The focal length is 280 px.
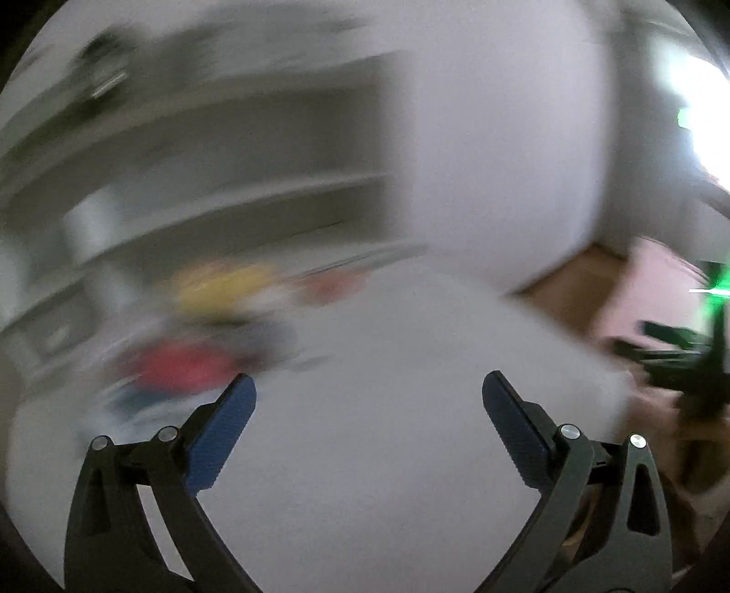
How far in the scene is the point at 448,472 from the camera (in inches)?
7.34

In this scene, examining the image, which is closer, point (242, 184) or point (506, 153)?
point (242, 184)

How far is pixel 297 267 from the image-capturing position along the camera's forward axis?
0.464 m

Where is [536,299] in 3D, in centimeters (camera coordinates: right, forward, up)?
(97.4, 137.4, -0.9)

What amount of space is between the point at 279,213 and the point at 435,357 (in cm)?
38.5

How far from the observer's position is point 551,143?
903 millimetres

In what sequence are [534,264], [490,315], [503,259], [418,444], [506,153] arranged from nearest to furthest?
[418,444] < [490,315] < [506,153] < [503,259] < [534,264]

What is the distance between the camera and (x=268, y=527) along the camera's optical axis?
0.147m

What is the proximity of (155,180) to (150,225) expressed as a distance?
78 millimetres

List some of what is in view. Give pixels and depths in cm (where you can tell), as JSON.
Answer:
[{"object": "green light", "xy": [721, 283]}, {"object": "white table", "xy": [388, 456], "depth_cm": 20.2}]

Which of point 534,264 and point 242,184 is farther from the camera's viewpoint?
point 534,264

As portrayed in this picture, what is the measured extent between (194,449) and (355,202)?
56.7cm

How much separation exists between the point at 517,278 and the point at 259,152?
1.224 metres

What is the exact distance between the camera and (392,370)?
0.918ft

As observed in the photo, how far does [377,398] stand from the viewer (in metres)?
0.252

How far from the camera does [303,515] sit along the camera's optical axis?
0.158 m

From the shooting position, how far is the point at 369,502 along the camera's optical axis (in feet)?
0.555

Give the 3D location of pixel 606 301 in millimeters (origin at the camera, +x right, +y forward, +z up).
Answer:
(1569, 1317, -22)
